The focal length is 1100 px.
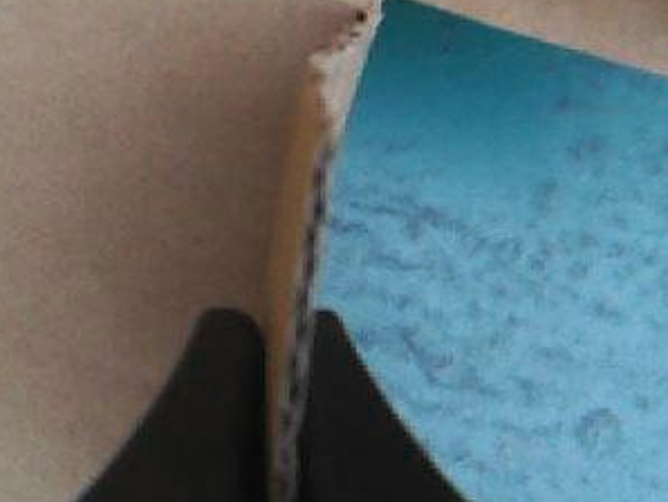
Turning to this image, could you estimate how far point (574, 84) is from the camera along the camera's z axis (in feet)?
0.75

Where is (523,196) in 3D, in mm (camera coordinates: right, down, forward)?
(38, -11, 227)

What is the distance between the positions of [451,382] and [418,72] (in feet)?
0.20

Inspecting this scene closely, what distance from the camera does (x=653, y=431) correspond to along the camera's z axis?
0.24 metres

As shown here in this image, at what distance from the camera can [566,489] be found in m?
0.23

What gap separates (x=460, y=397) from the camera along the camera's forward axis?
22.7cm

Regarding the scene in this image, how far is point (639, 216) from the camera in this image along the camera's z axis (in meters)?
0.23

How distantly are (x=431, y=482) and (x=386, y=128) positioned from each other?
0.14m

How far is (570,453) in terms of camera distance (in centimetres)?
23.3

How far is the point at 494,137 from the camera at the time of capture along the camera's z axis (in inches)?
8.86

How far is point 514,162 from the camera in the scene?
8.91 inches

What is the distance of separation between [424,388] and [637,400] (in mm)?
45

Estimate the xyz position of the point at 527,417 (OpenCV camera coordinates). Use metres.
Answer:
(0.038, 0.032, 0.231)

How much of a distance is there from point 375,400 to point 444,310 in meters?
0.12

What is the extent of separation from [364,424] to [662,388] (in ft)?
0.51

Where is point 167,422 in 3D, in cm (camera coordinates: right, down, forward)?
(-1.4, 1.4, 9.5)

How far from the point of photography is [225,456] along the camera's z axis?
0.09m
